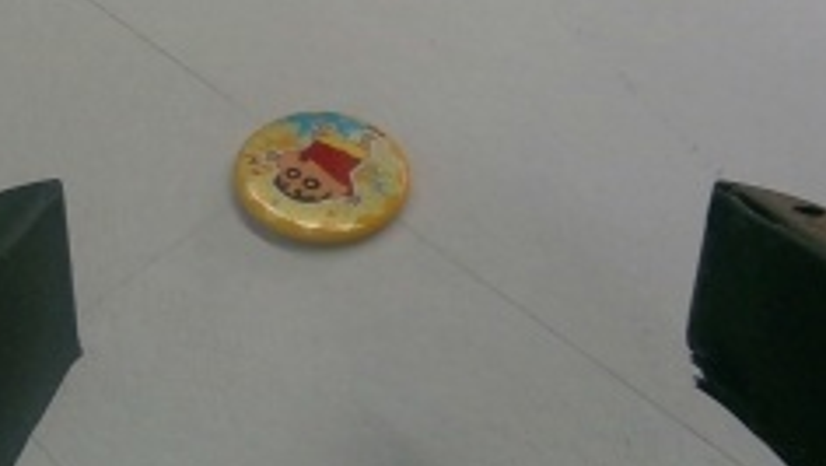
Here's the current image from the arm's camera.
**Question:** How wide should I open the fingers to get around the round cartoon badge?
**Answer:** ~4.3 cm

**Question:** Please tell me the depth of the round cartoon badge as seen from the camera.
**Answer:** ~19.1 cm

